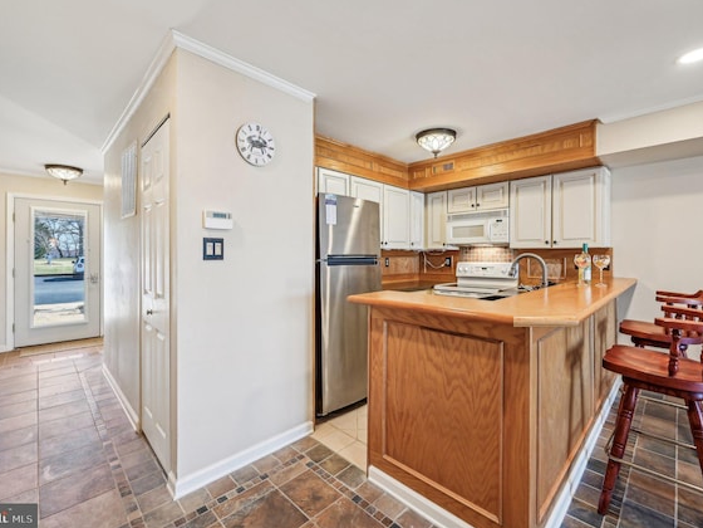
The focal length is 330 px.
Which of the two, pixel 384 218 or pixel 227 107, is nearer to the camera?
pixel 227 107

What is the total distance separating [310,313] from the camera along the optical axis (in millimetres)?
2433

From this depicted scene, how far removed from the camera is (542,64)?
2.04 m

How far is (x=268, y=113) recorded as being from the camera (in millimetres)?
2162

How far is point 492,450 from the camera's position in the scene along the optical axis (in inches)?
55.6

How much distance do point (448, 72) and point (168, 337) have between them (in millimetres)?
2350

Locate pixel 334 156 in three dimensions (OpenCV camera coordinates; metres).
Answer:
(-0.17, -1.08, 3.35)

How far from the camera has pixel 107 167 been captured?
3445 millimetres

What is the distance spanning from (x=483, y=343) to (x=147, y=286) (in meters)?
2.13

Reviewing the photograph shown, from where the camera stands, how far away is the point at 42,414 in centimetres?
274

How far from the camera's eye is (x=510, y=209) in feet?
11.9

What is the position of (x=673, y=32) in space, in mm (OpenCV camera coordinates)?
(1703, -1225, 1749)

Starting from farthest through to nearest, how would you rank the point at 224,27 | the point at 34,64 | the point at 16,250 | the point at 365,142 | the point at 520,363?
the point at 16,250 → the point at 365,142 → the point at 34,64 → the point at 224,27 → the point at 520,363

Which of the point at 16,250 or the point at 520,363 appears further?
the point at 16,250

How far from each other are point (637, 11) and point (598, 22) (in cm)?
16

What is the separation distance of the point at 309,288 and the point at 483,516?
1.60 metres

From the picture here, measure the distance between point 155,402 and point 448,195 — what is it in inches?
143

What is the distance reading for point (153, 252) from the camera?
6.96 ft

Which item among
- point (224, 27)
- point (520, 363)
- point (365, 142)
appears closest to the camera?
point (520, 363)

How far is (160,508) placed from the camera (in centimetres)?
171

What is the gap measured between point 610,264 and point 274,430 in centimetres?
349

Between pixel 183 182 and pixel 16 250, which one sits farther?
pixel 16 250

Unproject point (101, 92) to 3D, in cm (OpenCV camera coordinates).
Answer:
(-176, -120, 234)
